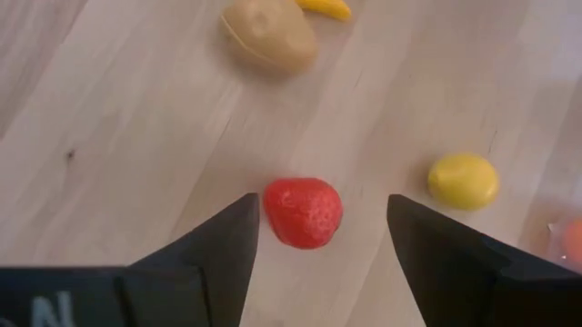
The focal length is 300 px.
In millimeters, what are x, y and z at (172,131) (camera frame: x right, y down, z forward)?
(-69, -17, 171)

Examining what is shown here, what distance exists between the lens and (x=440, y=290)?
71mm

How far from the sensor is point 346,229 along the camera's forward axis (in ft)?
0.703

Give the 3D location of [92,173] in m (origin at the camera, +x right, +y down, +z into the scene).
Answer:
(-0.107, 0.007, 0.159)

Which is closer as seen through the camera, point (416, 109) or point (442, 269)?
point (442, 269)

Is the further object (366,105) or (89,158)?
(366,105)

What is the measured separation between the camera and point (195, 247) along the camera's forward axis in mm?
64

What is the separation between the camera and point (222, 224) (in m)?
0.076

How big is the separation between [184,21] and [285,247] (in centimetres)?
15.4

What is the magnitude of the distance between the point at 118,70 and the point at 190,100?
4.0 centimetres

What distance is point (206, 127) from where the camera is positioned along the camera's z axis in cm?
17.8

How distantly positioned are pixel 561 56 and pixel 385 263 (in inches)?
10.69

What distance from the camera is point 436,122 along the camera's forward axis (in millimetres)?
238

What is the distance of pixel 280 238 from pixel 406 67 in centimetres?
16.0

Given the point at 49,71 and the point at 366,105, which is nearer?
the point at 49,71

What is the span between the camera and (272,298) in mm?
197

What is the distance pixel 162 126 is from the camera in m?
0.169
